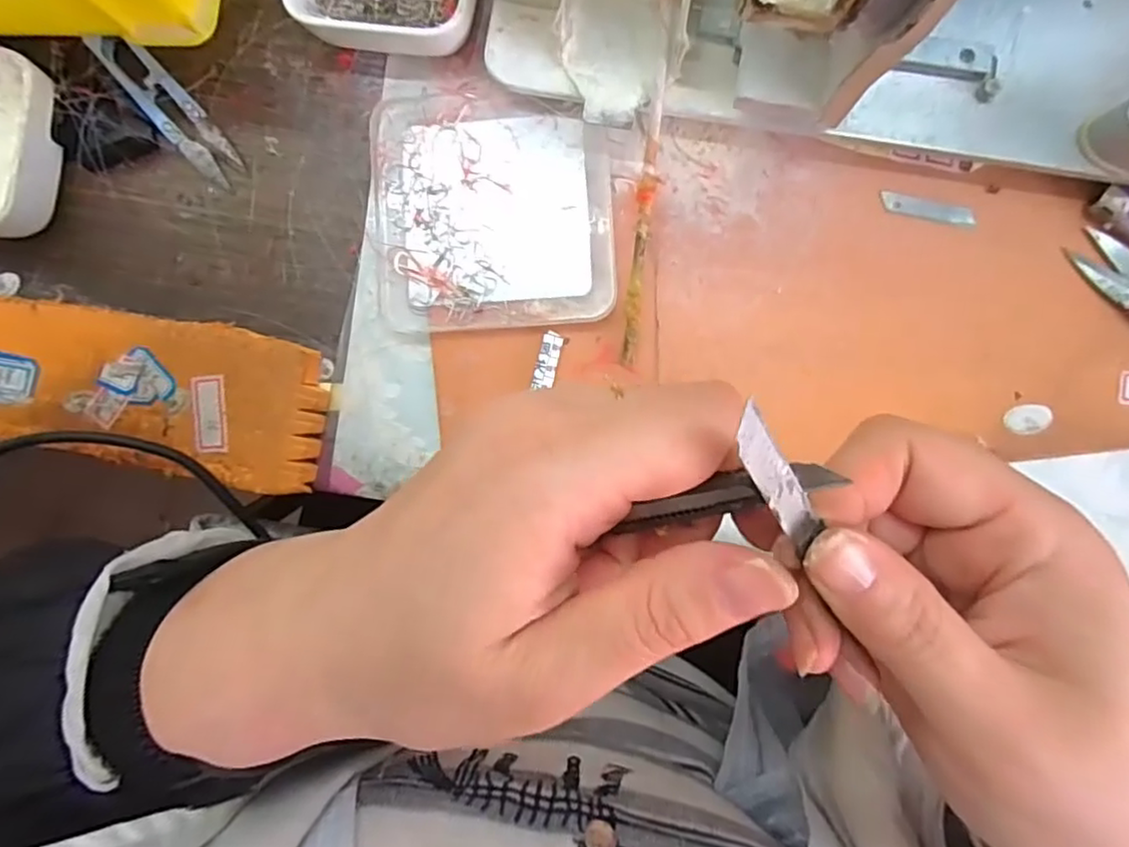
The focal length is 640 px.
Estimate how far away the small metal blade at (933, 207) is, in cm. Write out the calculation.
Edge pixels: (880, 200), (975, 219)
Physical size ≈ 4.3 cm
Size in the image = √((975 − 880)² + (219 − 200)²) = 97 px
Depth = focal length × physical size ÷ size in the image = 640 × 4.3 ÷ 97 = 28.4 cm
